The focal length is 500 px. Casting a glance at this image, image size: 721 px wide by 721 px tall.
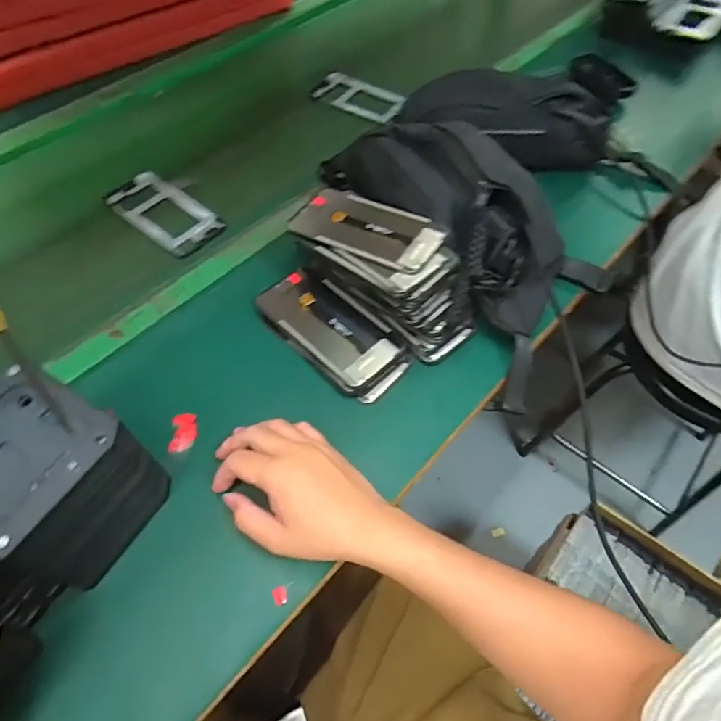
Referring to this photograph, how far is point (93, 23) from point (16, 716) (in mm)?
913

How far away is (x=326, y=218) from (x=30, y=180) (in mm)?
511

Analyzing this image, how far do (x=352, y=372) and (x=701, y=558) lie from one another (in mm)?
1332

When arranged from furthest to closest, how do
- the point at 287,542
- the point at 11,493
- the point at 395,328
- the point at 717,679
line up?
the point at 395,328 > the point at 287,542 > the point at 11,493 > the point at 717,679

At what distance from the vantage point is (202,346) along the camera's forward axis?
0.526 metres

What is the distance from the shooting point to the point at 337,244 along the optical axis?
499 millimetres

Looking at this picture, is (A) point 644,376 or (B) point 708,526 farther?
(B) point 708,526

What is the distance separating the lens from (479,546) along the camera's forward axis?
1.168 meters

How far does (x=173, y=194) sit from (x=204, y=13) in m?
0.445

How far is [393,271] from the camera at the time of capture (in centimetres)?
46.9

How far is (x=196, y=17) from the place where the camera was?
0.875 meters

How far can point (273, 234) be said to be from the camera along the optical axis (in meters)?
0.593

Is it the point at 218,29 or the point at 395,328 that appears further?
the point at 218,29

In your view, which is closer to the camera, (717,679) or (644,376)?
(717,679)

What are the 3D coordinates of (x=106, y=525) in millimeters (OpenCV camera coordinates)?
(-191, 124, 377)

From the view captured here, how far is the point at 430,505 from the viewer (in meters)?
1.159

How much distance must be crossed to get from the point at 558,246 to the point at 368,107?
1.348 ft

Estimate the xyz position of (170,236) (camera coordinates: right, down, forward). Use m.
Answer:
(-0.236, -0.155, 0.625)

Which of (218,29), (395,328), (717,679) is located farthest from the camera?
(218,29)

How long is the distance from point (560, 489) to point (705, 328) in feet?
2.197

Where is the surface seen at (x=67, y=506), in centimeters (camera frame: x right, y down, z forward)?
(-19.0, 9.5, 32.6)

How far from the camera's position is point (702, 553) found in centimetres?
131.1

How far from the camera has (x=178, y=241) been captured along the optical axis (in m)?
0.613
